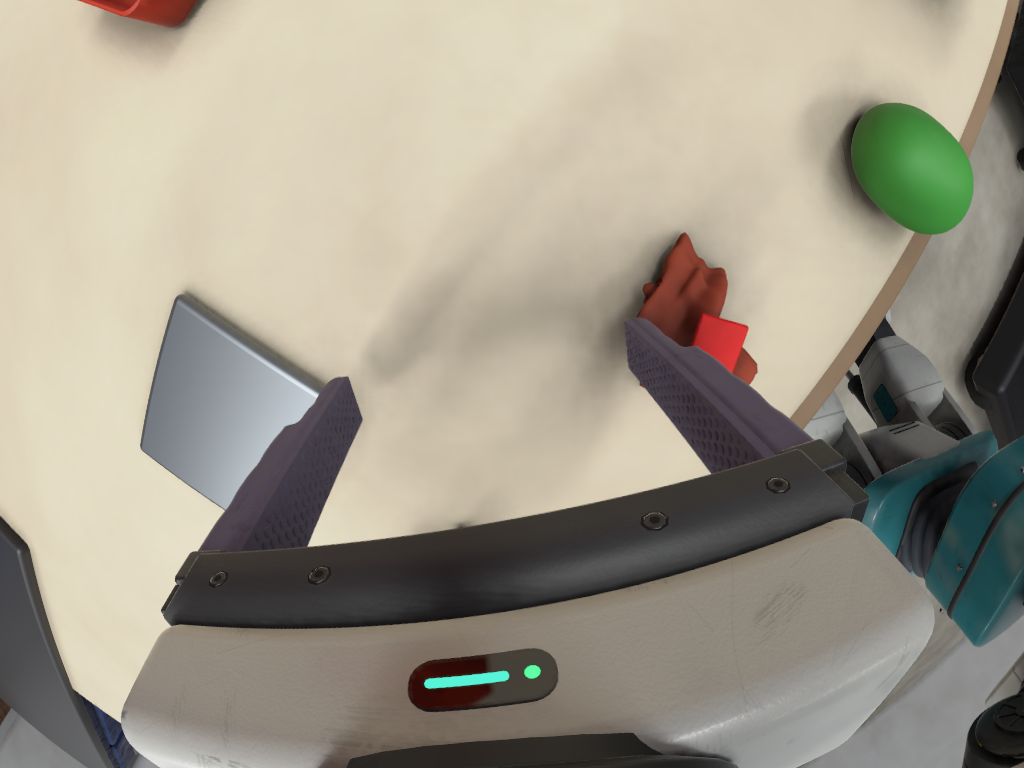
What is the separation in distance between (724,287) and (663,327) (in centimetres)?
3.6

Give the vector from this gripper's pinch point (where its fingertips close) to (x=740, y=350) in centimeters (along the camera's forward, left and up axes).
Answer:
(-1.7, -11.5, 1.0)

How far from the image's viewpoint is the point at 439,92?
190 millimetres

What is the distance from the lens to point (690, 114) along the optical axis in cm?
19.4

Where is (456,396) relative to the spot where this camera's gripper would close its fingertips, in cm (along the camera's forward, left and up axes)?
(4.1, 2.0, -1.3)

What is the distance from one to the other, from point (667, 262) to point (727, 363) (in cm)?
5.6

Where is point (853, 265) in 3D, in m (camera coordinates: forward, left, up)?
(0.223, -0.212, 0.074)

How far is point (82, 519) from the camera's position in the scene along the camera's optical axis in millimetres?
289

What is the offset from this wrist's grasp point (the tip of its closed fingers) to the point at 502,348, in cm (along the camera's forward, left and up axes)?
(3.2, -0.6, 1.3)

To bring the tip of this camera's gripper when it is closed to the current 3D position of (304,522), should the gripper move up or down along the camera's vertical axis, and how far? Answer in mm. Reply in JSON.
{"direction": "down", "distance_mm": 51}

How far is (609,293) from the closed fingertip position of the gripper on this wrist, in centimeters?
7.6

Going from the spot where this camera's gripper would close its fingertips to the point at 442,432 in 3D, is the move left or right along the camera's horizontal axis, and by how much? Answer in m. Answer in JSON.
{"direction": "left", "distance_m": 0.029}

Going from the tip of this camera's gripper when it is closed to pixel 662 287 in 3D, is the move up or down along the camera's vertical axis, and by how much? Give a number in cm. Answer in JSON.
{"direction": "up", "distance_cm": 4.0}

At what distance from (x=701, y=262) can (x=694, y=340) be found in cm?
4.9

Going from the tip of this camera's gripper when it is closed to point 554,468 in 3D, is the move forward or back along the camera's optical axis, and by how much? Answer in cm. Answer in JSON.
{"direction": "forward", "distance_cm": 5.9}

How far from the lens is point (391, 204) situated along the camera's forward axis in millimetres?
210

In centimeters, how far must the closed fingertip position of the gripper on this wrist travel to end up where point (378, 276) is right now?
7.8

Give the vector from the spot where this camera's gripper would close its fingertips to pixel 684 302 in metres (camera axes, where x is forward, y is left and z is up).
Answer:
(-0.004, -0.092, 0.033)

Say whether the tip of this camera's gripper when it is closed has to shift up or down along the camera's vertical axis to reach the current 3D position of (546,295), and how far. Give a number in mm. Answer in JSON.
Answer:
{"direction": "up", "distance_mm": 39}

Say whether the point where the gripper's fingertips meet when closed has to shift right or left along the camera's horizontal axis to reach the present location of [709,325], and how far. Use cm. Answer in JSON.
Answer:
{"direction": "right", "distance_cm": 9.6}
